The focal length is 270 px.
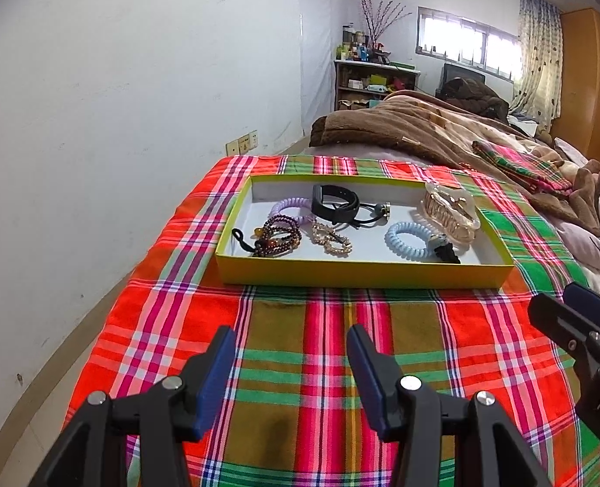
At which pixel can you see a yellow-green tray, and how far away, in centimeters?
(359, 274), 20.8 centimeters

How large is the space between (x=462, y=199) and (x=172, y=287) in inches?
12.86

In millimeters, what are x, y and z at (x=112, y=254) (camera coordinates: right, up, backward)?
(-620, -25, -731)

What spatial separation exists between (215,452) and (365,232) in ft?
0.792

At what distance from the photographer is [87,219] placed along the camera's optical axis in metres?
0.613

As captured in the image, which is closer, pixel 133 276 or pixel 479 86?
pixel 133 276

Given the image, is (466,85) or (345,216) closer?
(345,216)

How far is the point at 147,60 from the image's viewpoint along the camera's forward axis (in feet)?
2.012

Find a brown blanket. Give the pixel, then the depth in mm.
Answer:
(424,128), 642 mm

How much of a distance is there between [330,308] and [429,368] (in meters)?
0.091

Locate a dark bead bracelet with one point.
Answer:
[278,238]

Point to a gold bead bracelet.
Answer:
(332, 240)

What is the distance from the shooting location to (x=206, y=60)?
0.836 metres

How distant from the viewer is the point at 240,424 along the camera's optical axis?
135mm

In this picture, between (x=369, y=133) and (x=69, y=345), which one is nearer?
(x=369, y=133)

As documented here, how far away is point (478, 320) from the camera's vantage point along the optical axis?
0.188m

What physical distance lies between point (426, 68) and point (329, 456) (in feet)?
9.357

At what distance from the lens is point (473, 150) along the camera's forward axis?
728 mm

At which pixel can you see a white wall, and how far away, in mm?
(98, 115), 543 mm

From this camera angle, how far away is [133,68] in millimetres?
582

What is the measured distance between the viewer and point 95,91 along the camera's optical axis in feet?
1.641

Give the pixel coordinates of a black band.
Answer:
[334, 203]

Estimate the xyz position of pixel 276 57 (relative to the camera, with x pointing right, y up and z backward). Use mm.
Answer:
(-118, 1051, -1233)
